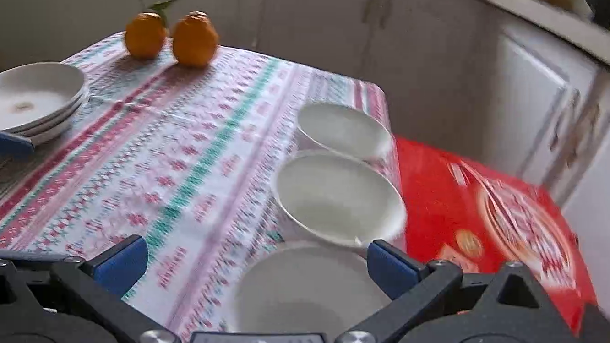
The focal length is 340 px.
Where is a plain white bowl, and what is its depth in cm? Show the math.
Location: (340, 129)
Edges: (296, 123), (391, 139)
Span in the image = sqrt((391 - 296)**2 + (139 - 123)**2) = 96 px
Real span ~ 10.7 cm
Depth = focal length * real span / span in the image = 340 * 10.7 / 96 = 37.9 cm
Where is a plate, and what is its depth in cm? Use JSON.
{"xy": [24, 96], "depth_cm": 38.1}
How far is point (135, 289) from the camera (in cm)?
22.8
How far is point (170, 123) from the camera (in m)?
0.409
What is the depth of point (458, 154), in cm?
101.5
